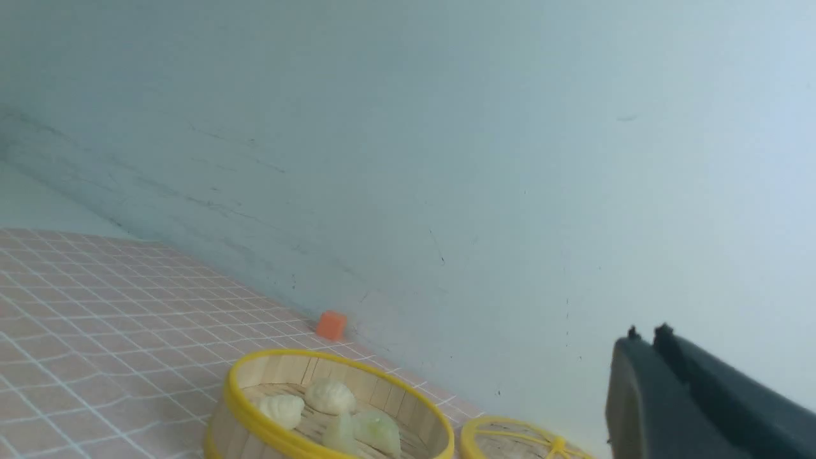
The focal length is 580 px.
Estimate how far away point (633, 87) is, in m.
0.738
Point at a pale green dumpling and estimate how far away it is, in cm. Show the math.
Pixel: (375, 426)
Edges: (353, 418), (400, 440)
Span in the image = √((400 - 353)² + (440 - 418)²) = 52 px
Real span ≈ 5.2 cm
Distance from the camera = focal length × real span / span in the image = 580 × 5.2 / 52 = 58.0 cm
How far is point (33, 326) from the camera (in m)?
0.634
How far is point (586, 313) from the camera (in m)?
0.763
